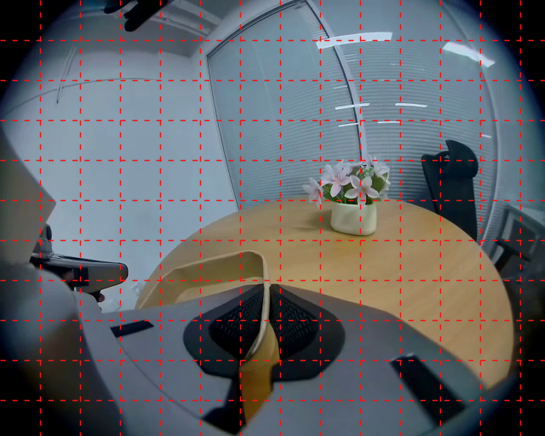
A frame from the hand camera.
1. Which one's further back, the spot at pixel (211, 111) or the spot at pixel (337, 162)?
The spot at pixel (211, 111).
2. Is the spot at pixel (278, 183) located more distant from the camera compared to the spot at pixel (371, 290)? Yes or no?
Yes.
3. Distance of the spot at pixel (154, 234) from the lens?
0.746 meters.
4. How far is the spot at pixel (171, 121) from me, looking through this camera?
0.749 meters.
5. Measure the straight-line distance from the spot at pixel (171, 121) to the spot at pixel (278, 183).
1.055 meters.
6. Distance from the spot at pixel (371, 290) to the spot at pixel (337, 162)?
0.747 meters.
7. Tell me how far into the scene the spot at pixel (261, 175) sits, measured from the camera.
0.971 meters.
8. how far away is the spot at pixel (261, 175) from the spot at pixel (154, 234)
0.920 meters.
